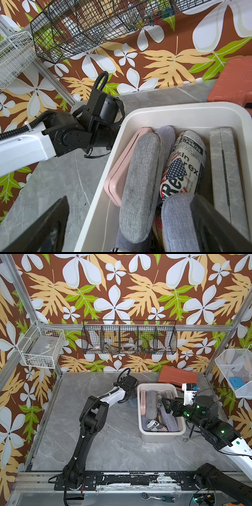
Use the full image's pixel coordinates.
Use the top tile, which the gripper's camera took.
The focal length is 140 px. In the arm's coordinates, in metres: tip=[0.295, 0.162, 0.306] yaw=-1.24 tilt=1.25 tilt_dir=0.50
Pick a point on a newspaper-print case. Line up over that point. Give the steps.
Newspaper-print case: at (185, 161)
Spot straight below the gripper: (166, 233)
Error right in the image ≈ 0.041 m
Error up in the image ≈ 0.096 m
Image right, in the arm's axes = (cos(yaw), sin(yaw)) = (cos(-1.24), sin(-1.24)) = (0.325, -0.946)
Image up, in the arm's axes = (-sin(yaw), cos(yaw)) = (0.946, 0.325)
Move = error right * image right + error up * image up = 0.041 * (0.325, -0.946) + 0.096 * (0.946, 0.325) = (0.104, -0.008) m
Goal = tip + move = (0.295, 0.162) + (0.104, -0.008) = (0.399, 0.154) m
Length of the move = sqrt(0.104^2 + (-0.008)^2) = 0.104 m
Lined up before the move (within 0.02 m)? 0.104 >= 0.02, so no
